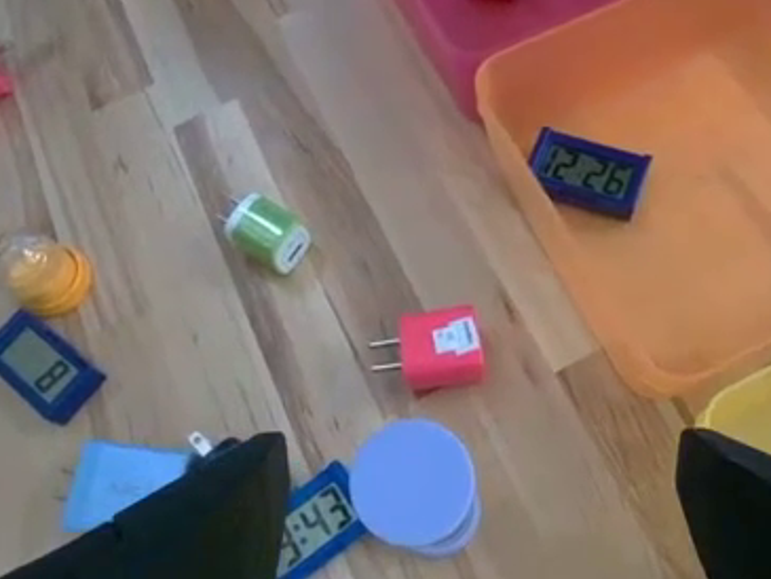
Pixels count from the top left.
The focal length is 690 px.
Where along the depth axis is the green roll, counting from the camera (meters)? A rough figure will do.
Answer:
Around 0.36 m
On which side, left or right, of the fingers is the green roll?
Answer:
Left
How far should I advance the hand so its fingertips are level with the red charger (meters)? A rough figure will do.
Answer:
Around 0.20 m
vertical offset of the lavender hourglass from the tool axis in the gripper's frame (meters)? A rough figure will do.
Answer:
0.07 m down
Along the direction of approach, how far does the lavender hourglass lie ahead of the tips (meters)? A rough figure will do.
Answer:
Around 0.11 m
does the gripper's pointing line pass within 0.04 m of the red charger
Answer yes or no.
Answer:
No
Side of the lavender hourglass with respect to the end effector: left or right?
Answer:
Left
